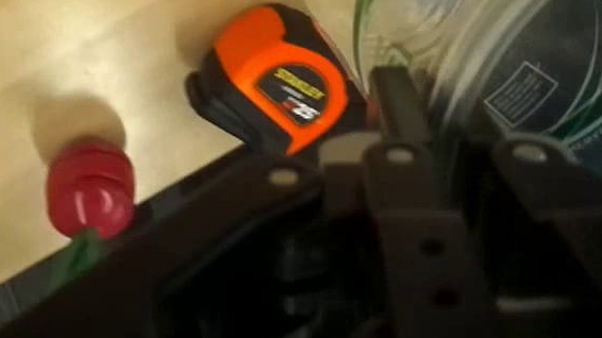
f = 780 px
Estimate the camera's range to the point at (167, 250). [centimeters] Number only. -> 10.3
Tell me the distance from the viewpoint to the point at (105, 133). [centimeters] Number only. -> 44.5
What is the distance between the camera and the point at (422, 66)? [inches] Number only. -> 6.4
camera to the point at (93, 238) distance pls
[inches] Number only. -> 16.5
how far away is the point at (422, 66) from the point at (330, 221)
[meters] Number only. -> 0.054
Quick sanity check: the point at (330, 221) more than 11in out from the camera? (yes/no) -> no
